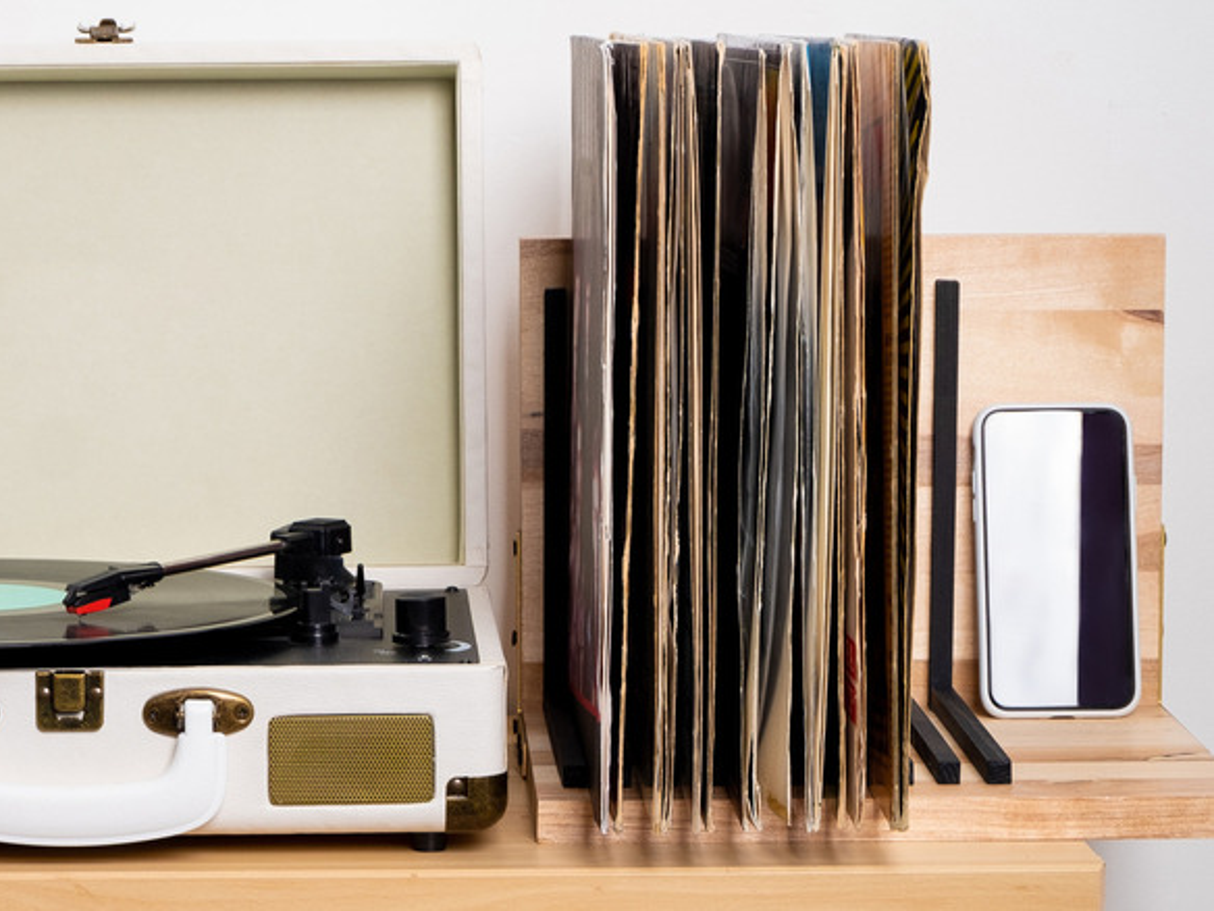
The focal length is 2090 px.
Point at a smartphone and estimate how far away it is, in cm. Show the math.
Location: (1057, 560)
Edges: (1048, 406), (1061, 714)
Size in pixels = √((1061 - 1048)² + (714 - 406)²) = 308 px
Actual size ≈ 14.9 cm
Depth = focal length · actual size / size in pixels = 2090 · 14.9 / 308 = 101.1 cm
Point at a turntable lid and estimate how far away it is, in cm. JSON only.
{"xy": [102, 302], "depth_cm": 107.2}
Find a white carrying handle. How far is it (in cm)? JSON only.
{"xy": [67, 803], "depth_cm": 82.3}
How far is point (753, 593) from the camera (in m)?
0.815
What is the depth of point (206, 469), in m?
1.071
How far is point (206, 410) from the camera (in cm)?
107.1
